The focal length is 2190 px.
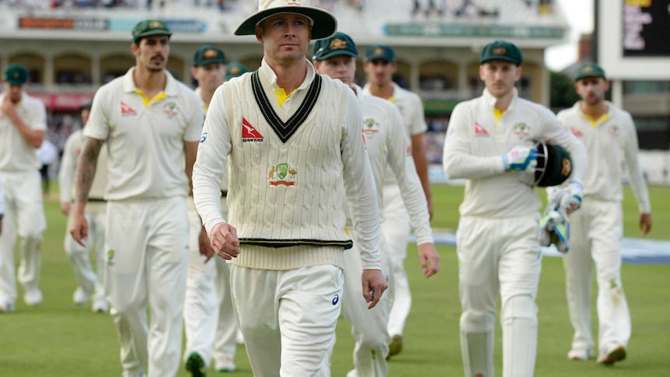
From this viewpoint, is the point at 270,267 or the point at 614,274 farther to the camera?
the point at 614,274

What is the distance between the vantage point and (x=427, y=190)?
17.4 m

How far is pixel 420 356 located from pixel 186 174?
12.0 ft

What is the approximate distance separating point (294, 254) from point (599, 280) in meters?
9.83

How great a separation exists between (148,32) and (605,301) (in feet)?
19.1

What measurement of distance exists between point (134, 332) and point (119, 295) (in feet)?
0.94

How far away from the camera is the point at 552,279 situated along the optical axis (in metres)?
30.8

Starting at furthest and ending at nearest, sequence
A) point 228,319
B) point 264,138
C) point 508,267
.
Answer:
point 228,319, point 508,267, point 264,138

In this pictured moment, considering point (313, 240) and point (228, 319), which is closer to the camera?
point (313, 240)

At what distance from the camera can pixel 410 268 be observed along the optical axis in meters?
33.6

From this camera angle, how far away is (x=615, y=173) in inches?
803

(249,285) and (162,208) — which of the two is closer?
(249,285)

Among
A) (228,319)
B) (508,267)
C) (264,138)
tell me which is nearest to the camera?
(264,138)

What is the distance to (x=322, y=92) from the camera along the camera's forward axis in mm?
10320

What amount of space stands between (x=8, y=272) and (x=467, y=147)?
1000 cm

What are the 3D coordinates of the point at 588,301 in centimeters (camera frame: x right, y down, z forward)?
(227, 101, 1956)

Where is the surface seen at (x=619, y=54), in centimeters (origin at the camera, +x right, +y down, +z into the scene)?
(855, -401, 6562)

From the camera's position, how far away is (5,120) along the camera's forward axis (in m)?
25.4

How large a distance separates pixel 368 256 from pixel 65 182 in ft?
54.2

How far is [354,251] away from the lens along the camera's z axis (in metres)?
13.7

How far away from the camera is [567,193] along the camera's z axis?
15.3m

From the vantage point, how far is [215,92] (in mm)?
10414

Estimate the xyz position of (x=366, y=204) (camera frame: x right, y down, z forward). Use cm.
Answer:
(15, 8, 1073)
